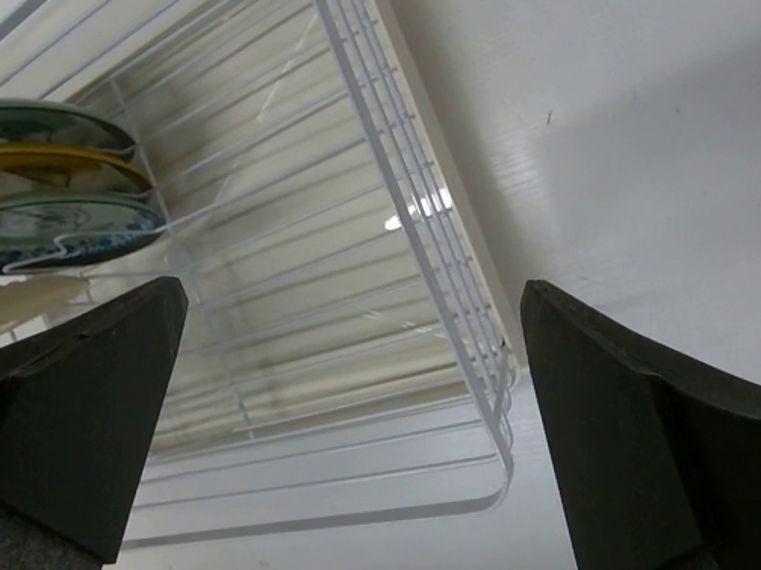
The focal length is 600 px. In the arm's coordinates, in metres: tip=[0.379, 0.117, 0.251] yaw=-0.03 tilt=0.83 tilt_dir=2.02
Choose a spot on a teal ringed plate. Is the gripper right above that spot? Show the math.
Teal ringed plate: pixel (65, 124)
Spot straight below the gripper: (541, 194)
Gap right in the picture ≈ -0.266 m
Gap up in the picture ≈ 0.041 m
Picture right, in the arm's axes = (cos(yaw), sin(yaw)) = (cos(-0.03), sin(-0.03)) = (1.000, -0.030)
Picture up, in the arm's axes = (-sin(yaw), cos(yaw)) = (0.030, 1.000)
Move = gap right × picture right + gap up × picture up = -0.266 × (1.000, -0.030) + 0.041 × (0.030, 1.000) = (-0.265, 0.049) m
Goal = tip + move = (0.379, 0.117) + (-0.265, 0.049) = (0.114, 0.166) m
Distance to move = √((-0.265)² + 0.049²) = 0.269 m
Lined up (within 0.02 m)? 0.269 ≥ 0.02, so no
